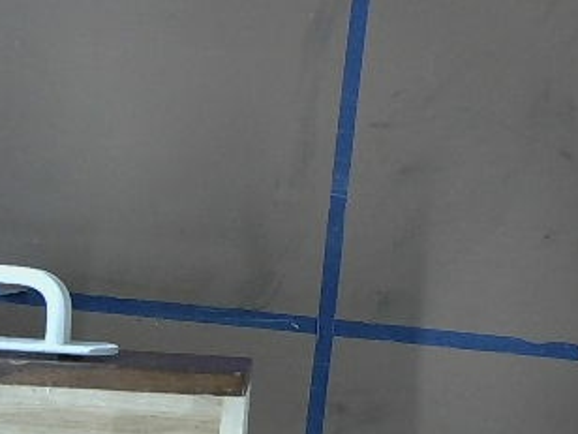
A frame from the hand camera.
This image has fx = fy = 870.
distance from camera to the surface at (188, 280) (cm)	50.6
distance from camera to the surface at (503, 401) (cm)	50.4
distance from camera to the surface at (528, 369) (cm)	50.3
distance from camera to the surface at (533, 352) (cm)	50.3
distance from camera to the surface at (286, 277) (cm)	50.5
